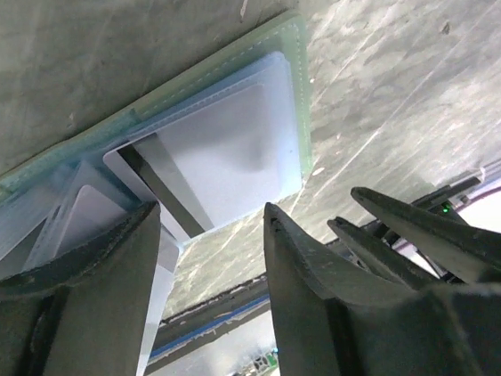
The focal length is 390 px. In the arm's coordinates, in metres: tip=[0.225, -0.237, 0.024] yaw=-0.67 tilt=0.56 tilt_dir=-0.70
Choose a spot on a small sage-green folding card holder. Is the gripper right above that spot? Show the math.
Small sage-green folding card holder: pixel (302, 100)
Going straight down, the gripper lands at: (198, 192)
Error right in the picture ≈ 0.052 m
Error up in the picture ≈ 0.022 m
Picture right, in the arm's axes = (cos(yaw), sin(yaw)) = (cos(-0.67), sin(-0.67)) = (0.784, -0.621)
Picture up, in the arm's axes = (-sin(yaw), cos(yaw)) = (0.621, 0.784)
Move = error right · picture right + error up · picture up = 0.052 · (0.784, -0.621) + 0.022 · (0.621, 0.784) = (0.054, -0.015) m
New position = tip + move = (0.225, -0.237) + (0.054, -0.015) = (0.279, -0.252) m
Distance to move = √(0.054² + (-0.015)²) = 0.056 m
Lined up (within 0.02 m)? 0.056 ≥ 0.02, so no
